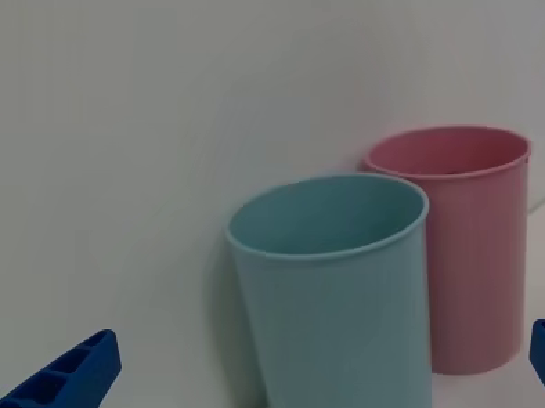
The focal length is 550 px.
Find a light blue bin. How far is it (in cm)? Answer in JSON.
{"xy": [339, 324], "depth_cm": 39.6}
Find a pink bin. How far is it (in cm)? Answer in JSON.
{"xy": [462, 248], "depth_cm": 50.5}
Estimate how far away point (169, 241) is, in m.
0.457
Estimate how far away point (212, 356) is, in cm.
50.6
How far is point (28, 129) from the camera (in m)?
0.373
